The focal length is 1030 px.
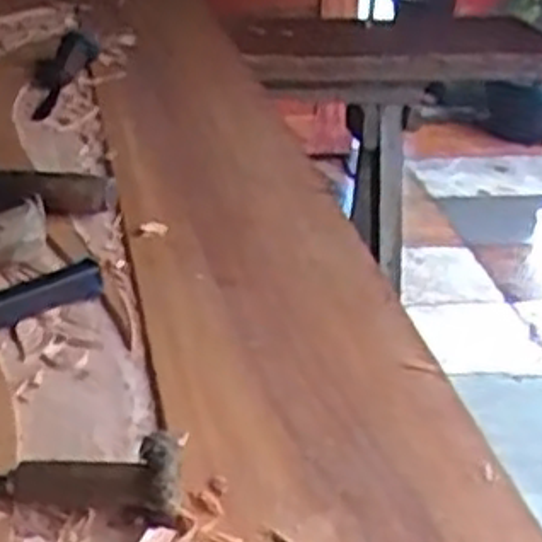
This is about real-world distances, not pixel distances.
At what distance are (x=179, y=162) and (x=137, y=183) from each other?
0.356 feet

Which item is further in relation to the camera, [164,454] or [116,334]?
[116,334]

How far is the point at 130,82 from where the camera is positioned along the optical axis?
1.076m

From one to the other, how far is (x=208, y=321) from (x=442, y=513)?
0.223 m

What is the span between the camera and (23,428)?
0.582 metres

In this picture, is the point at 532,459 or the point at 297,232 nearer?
the point at 532,459

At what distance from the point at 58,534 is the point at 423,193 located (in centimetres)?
238.9

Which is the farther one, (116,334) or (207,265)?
(207,265)

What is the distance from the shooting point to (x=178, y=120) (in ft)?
3.308

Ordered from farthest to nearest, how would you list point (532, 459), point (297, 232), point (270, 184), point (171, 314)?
point (270, 184), point (297, 232), point (171, 314), point (532, 459)

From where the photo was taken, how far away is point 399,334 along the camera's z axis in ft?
2.256

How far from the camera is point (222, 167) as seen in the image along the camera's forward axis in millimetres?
944

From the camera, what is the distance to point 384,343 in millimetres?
680

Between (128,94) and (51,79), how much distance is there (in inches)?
3.41

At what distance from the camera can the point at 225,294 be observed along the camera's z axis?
722 millimetres

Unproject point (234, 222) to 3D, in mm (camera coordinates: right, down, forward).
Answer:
(-31, -41, 869)

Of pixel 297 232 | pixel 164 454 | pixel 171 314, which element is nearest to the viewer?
pixel 164 454

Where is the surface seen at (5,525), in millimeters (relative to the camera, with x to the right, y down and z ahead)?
(-135, 130, 509)

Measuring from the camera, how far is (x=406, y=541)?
52.3cm

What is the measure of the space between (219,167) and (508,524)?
1.644 feet

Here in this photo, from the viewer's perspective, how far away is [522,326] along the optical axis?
2.459 metres

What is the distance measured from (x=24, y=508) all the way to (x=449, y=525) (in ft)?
0.717

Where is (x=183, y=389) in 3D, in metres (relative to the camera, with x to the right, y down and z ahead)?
(-0.053, 0.071, 0.614)
